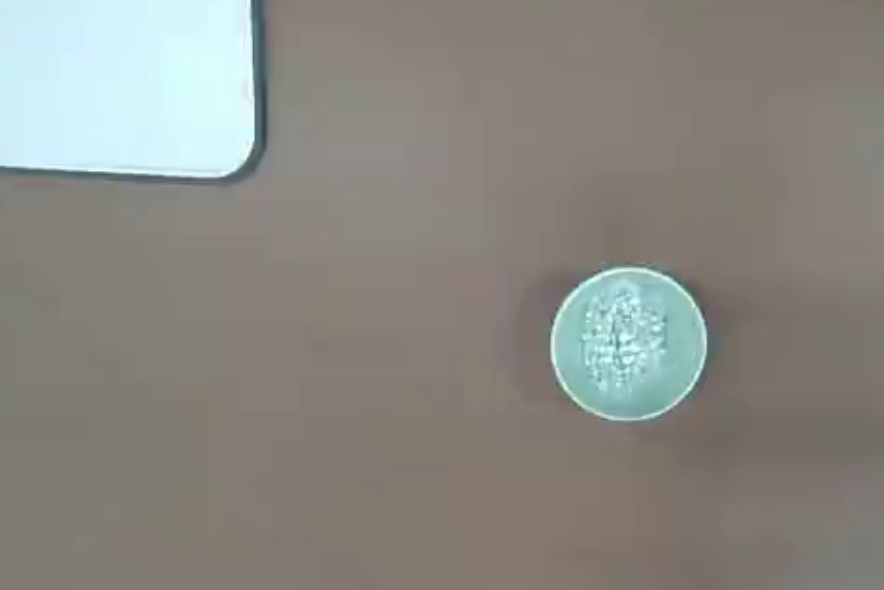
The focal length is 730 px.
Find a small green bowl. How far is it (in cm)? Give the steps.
Location: (628, 344)
Edges: (551, 344), (707, 344)
Size in pixels = 707 − 551 = 156 px
Physical size ≈ 12.9 cm
Depth = focal length × physical size / size in pixels = 730 × 12.9 / 156 = 60.4 cm
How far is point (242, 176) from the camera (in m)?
0.597
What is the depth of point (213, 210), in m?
0.604
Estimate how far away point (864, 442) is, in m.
0.635
